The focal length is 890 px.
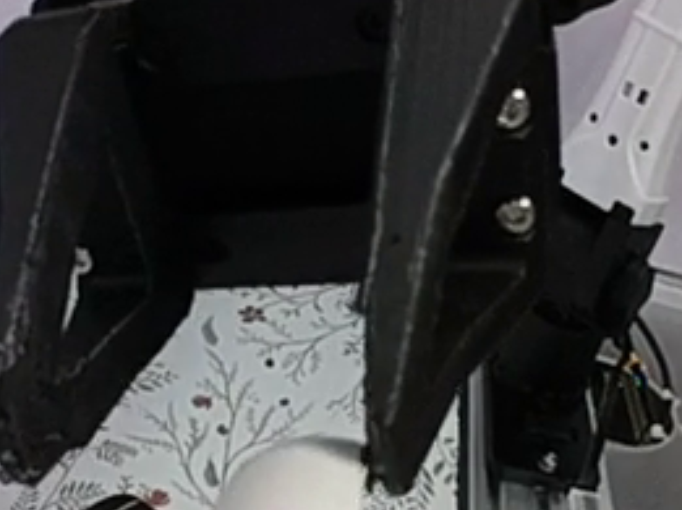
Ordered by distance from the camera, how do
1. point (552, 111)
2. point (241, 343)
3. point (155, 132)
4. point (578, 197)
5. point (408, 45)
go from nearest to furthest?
point (408, 45) → point (552, 111) → point (155, 132) → point (578, 197) → point (241, 343)

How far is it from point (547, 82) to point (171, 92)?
69mm

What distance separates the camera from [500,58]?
124 mm

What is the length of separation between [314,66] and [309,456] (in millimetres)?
77

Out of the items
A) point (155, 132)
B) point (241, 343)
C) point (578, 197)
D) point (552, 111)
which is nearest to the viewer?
point (552, 111)

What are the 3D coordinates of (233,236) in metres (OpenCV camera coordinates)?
(-0.021, -0.004, 0.178)

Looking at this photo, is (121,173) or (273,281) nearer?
(121,173)

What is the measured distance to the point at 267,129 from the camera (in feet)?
0.553

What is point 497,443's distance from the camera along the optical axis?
51.1 centimetres

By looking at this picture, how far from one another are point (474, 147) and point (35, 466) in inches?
2.97

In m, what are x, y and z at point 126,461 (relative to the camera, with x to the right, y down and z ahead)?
(-0.113, 0.108, 0.452)

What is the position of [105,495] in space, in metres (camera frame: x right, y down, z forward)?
(-0.119, 0.120, 0.429)

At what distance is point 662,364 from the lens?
618 millimetres

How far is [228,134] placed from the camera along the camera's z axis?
170 mm

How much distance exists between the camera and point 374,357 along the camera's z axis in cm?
10.4

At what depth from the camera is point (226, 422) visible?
49.4 cm

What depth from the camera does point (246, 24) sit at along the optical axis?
0.149 m

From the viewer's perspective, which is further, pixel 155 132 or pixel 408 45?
pixel 155 132

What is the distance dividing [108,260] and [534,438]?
403 millimetres

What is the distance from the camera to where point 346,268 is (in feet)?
0.583

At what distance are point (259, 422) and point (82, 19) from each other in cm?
38.0

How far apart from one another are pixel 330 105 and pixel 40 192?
0.058m

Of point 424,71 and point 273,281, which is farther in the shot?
point 273,281
